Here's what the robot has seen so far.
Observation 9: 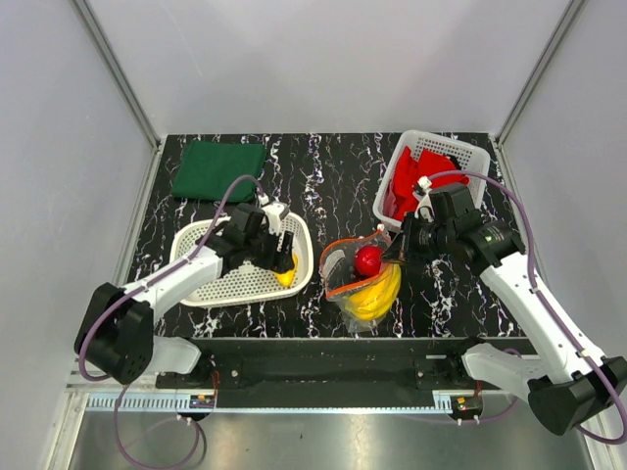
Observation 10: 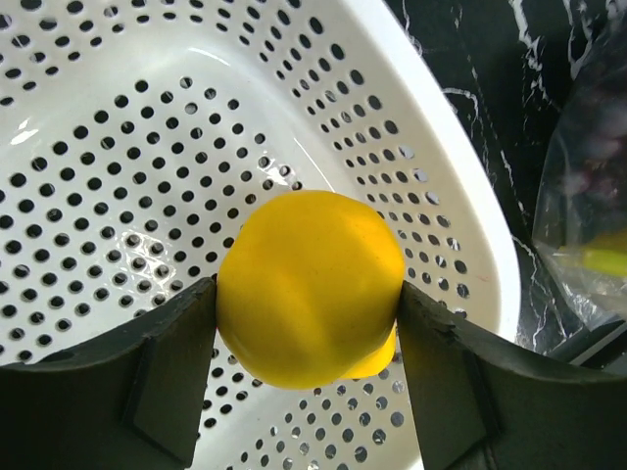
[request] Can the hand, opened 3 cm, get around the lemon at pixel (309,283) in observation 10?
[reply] no
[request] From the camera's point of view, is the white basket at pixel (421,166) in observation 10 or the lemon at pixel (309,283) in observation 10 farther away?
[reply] the white basket
